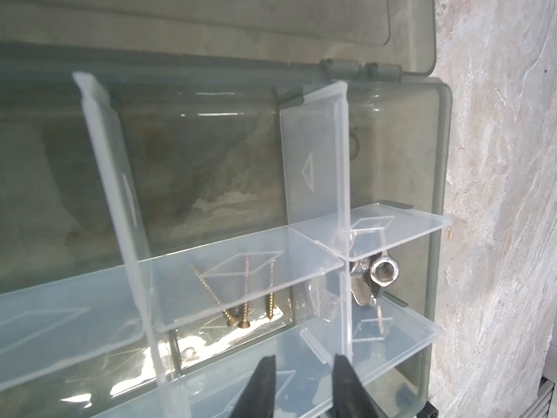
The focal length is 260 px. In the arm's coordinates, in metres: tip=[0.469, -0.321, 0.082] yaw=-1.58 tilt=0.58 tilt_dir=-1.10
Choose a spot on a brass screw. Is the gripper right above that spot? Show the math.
Brass screw: at (232, 320)
Spot straight below the gripper: (242, 292)
Offset right in the image ~ -0.007 m
Offset up in the image ~ -0.012 m
Image right, in the arm's axes = (cos(yaw), sin(yaw)) = (cos(-1.58), sin(-1.58)) = (-0.009, -1.000)
Image up, in the arm's axes = (-sin(yaw), cos(yaw)) = (1.000, -0.009)
Move = offset right * image right + offset up * image up = -0.007 * (-0.009, -1.000) + (-0.012) * (1.000, -0.009) = (-0.012, 0.007) m
New position = tip + move = (0.469, -0.321) + (-0.012, 0.007) = (0.457, -0.314) m
Distance to move = sqrt((-0.012)**2 + 0.007**2) = 0.014 m
Lined up (within 0.02 m)? 0.014 < 0.02, so yes
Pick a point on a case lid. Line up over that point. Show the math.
Case lid: at (307, 17)
Spot straight below the gripper: (242, 292)
Offset right in the image ~ 0.040 m
Offset up in the image ~ 0.138 m
Image right, in the arm's axes = (cos(yaw), sin(yaw)) = (cos(-1.58), sin(-1.58)) = (-0.009, -1.000)
Image up, in the arm's axes = (-sin(yaw), cos(yaw)) = (1.000, -0.009)
Move = offset right * image right + offset up * image up = 0.040 * (-0.009, -1.000) + 0.138 * (1.000, -0.009) = (0.138, -0.041) m
New position = tip + move = (0.469, -0.321) + (0.138, -0.041) = (0.607, -0.362) m
Distance to move = sqrt(0.138**2 + (-0.041)**2) = 0.144 m
Lined up before moving (within 0.02 m)? 0.144 >= 0.02, so no
